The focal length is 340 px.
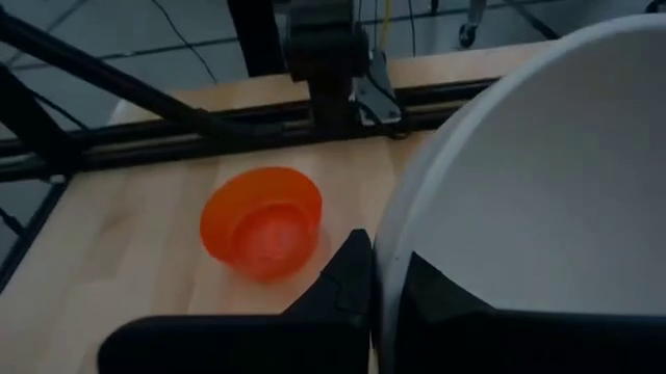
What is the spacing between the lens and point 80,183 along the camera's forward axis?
46.2 cm

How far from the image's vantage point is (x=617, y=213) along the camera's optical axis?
0.449 ft

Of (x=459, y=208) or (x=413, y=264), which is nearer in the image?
(x=413, y=264)

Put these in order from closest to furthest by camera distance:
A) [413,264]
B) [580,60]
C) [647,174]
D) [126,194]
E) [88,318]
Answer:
[413,264], [580,60], [647,174], [88,318], [126,194]

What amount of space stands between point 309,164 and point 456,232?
1.093ft

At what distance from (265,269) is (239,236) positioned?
60 millimetres

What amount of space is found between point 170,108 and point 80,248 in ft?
0.631

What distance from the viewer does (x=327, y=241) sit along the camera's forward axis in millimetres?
356

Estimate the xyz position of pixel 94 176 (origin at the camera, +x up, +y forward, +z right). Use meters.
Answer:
(0.017, 0.469, -0.337)

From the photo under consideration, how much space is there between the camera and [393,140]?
0.449 metres

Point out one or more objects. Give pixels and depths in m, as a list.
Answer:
- white bowl [541,178]: 0.126 m

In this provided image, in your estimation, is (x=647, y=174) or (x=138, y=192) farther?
(x=138, y=192)

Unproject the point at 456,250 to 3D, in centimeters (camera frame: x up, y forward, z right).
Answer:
(-2.2, 11.7, 4.2)

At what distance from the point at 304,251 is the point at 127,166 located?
1.025 feet

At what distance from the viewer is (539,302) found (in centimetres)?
13.7

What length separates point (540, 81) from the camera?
4.08 inches

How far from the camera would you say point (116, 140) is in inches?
19.39

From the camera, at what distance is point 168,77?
2.108 meters
